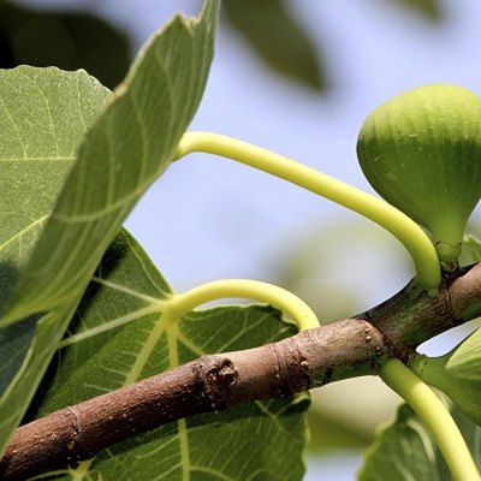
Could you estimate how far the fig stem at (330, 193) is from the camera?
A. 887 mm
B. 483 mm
B.
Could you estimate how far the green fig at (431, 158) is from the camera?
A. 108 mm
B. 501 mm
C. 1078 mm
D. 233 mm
B.
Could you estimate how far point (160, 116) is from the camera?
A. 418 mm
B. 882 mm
A.
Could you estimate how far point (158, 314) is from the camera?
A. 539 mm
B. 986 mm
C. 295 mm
A.
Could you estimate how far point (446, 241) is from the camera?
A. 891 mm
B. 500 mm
B.
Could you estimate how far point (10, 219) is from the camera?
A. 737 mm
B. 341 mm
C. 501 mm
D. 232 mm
C.
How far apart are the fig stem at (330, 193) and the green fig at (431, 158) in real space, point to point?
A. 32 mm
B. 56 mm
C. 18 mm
A.
